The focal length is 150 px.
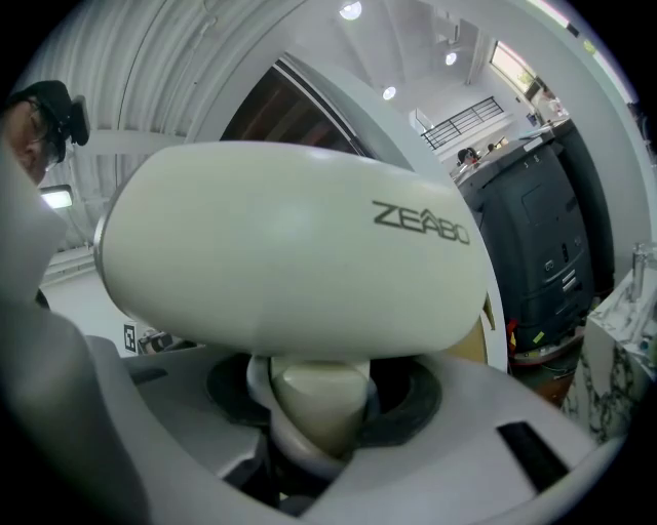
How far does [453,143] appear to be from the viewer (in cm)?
381.0

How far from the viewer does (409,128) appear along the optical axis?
15.91 inches

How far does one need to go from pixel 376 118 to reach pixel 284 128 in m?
1.15

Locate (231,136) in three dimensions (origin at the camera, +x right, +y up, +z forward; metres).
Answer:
(-0.944, 1.213, 1.153)

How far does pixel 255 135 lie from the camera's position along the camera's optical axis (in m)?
1.18

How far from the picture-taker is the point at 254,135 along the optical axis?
117.5 centimetres

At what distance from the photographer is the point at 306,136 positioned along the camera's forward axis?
1.31m

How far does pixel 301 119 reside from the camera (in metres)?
1.11

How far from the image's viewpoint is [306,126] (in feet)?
3.99

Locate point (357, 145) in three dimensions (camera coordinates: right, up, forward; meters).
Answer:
(0.335, 1.233, 1.438)

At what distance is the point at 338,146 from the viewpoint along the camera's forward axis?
1407 millimetres

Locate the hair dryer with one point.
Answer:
(299, 245)
